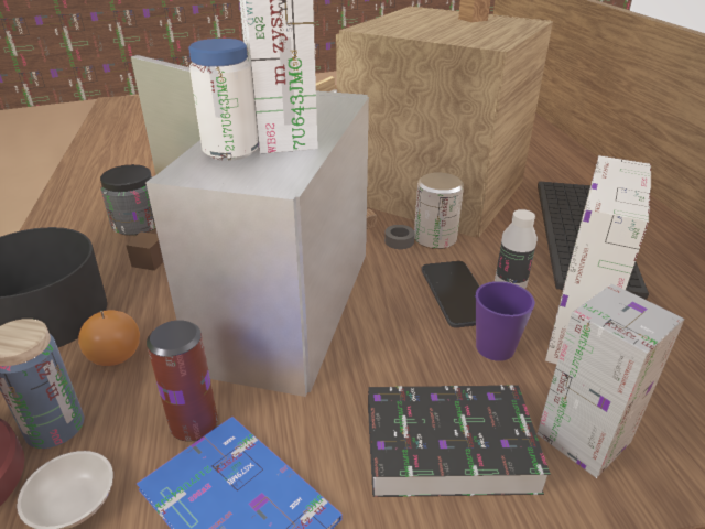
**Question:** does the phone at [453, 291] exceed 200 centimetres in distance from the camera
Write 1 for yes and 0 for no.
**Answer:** 0

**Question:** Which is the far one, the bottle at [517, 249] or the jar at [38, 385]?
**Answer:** The bottle.

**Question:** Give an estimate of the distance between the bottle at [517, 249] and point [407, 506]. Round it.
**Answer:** 41 centimetres.

